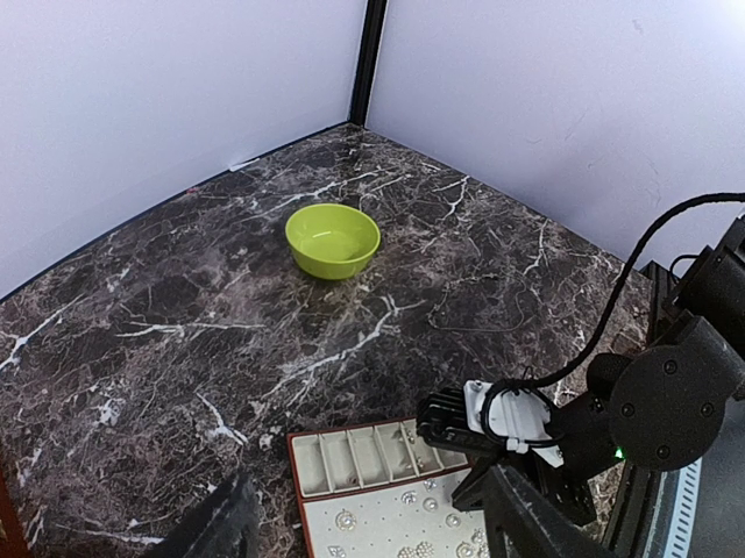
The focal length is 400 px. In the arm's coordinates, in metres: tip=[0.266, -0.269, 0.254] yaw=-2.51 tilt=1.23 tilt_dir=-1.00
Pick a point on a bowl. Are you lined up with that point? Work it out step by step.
Bowl: pixel (332, 237)
Spot straight below the gripper: below the image
Offset right in the image ≈ -0.010 m
Offset up in the image ≈ 0.386 m
Image right, in the arm's axes = (cos(yaw), sin(yaw)) = (cos(-2.51), sin(-2.51)) = (-0.807, -0.590)
Image up, in the arm's axes = (-sin(yaw), cos(yaw)) = (0.590, -0.807)
Move = offset right * image right + offset up * image up = -0.010 * (-0.807, -0.590) + 0.386 * (0.590, -0.807) = (0.236, -0.306) m
New position = tip + move = (0.266, -0.269) + (0.236, -0.306) = (0.502, -0.575) m
Length of the move = sqrt(0.236^2 + (-0.306)^2) = 0.386 m
Lined up (within 0.02 m)? 0.386 >= 0.02, so no
